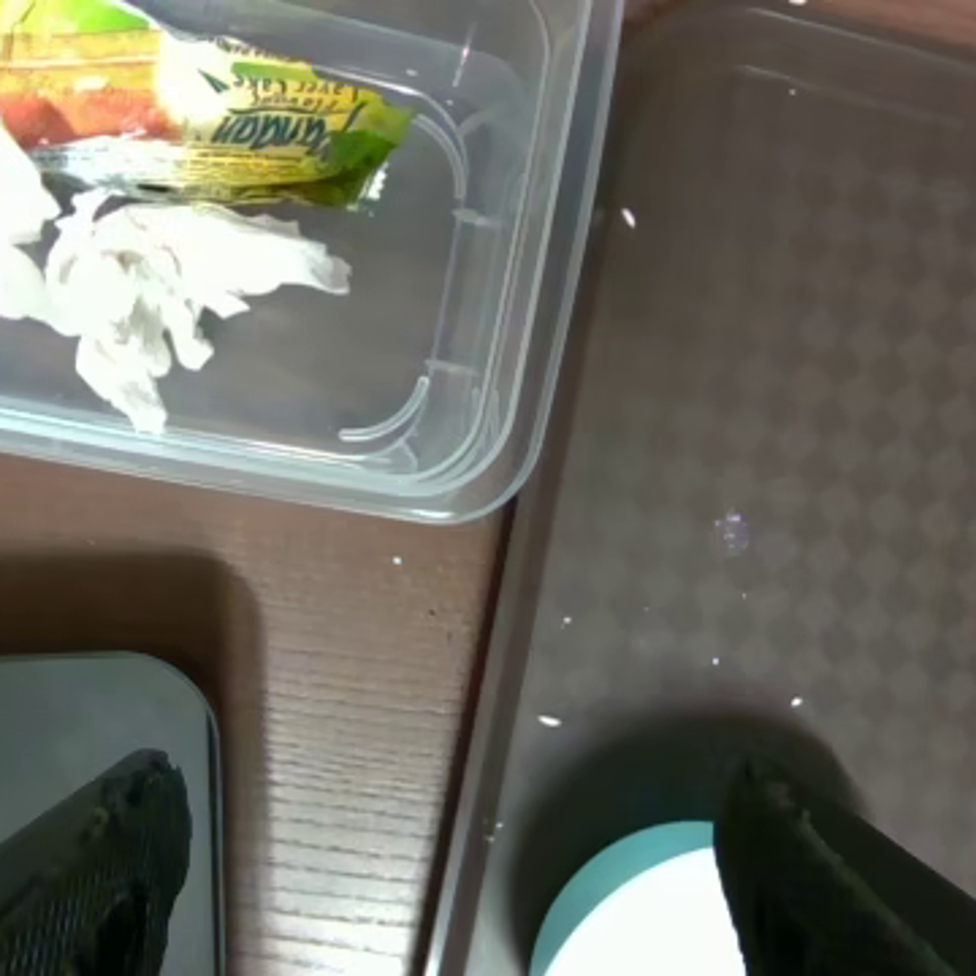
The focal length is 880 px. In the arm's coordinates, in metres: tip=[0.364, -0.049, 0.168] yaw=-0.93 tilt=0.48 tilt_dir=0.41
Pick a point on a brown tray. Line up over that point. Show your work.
Brown tray: pixel (909, 557)
Where the gripper would land: (375, 605)
Offset right in the picture ≈ 0.174 m
Offset up in the picture ≈ 0.016 m
Picture right, in the arm's axes = (cos(yaw), sin(yaw)) = (cos(-0.93), sin(-0.93)) = (0.598, -0.802)
Picture up, in the arm's axes = (-sin(yaw), cos(yaw)) = (0.802, 0.598)
Move = offset right × picture right + offset up × picture up = 0.174 × (0.598, -0.802) + 0.016 × (0.802, 0.598) = (0.117, -0.130) m
New position = tip + move = (0.364, -0.049) + (0.117, -0.130) = (0.481, -0.179) m
Distance to move = √(0.117² + (-0.130)²) = 0.175 m
Already lined up (within 0.02 m)? 0.175 ≥ 0.02, so no
